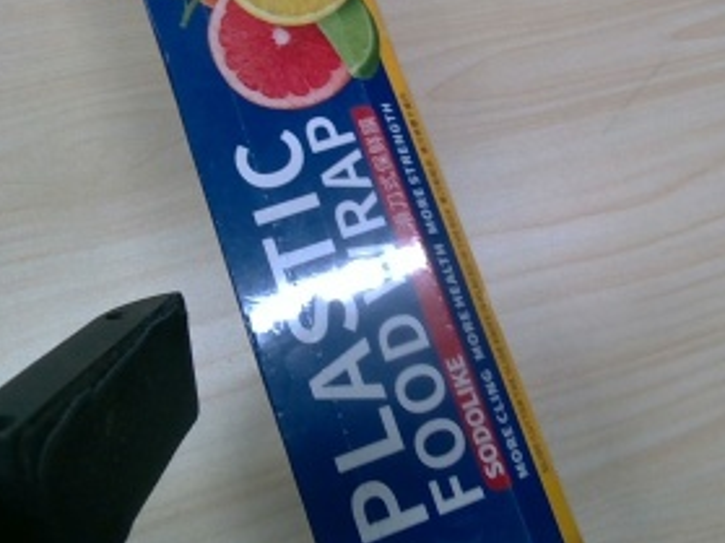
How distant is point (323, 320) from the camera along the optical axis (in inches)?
4.44

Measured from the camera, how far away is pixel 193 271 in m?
0.166

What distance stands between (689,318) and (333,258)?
0.132 m

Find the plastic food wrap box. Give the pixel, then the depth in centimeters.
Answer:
[378,315], 11.3 centimeters

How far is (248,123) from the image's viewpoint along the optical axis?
4.71 inches

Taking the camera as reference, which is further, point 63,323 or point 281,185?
point 63,323

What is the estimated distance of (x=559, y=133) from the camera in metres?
0.187

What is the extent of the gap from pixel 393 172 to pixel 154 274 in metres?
0.082

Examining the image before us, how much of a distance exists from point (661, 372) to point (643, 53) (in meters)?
0.115

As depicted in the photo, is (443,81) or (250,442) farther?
(443,81)

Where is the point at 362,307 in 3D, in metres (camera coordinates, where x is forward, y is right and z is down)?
(0.113, 0.000, 0.007)

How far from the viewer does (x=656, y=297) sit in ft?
0.587

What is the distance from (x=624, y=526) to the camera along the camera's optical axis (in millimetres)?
163

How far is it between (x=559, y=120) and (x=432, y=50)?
49 mm

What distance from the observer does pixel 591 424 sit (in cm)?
16.8

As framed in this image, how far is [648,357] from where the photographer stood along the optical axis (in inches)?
6.87

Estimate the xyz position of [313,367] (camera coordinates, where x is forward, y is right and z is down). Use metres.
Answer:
(0.111, -0.009, 0.019)

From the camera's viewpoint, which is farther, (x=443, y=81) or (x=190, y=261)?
(x=443, y=81)
